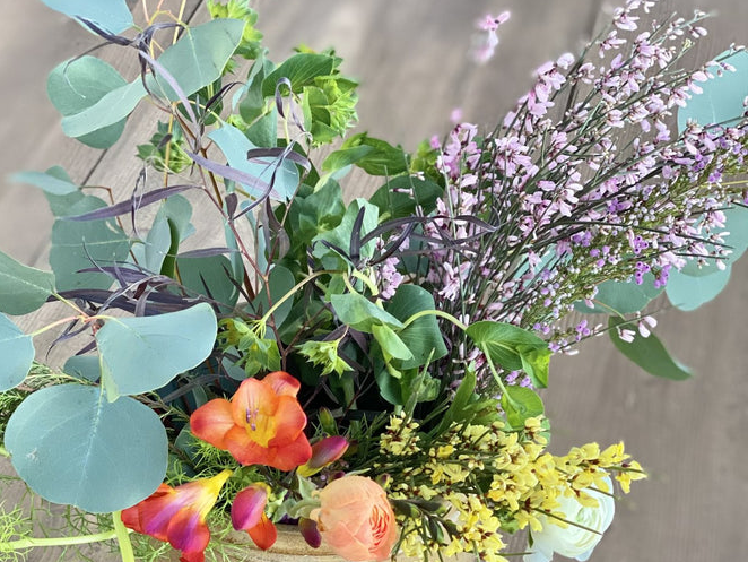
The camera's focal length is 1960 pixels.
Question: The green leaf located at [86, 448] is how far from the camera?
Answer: About 33.9 inches.

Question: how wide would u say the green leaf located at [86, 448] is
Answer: Roughly 2.8 inches.

